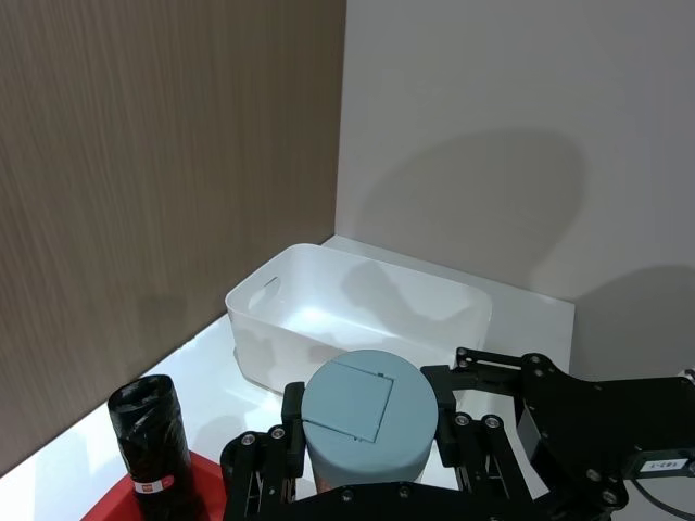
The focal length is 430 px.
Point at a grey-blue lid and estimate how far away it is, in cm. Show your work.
Pixel: (367, 402)
Edge pixels: (304, 421), (437, 411)
Size in the image = sqrt((437 - 304)**2 + (421 - 411)**2) = 133 px
Real size ~ 5.0 cm
Depth = focal length * real size / size in the image = 430 * 5.0 / 133 = 16.2 cm
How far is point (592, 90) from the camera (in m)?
0.621
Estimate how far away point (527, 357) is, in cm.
24.9
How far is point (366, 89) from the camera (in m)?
0.783
